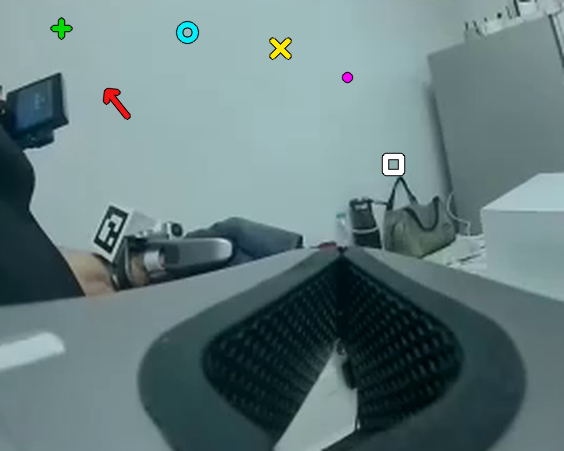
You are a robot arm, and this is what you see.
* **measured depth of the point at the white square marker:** 1.17 metres
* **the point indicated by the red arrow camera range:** 0.78 metres
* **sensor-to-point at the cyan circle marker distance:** 0.82 metres
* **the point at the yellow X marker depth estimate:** 0.94 metres
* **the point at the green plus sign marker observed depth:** 0.70 metres
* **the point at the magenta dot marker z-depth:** 1.04 metres
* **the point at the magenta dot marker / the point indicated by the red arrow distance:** 0.79 metres
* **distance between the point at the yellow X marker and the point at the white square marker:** 0.61 metres
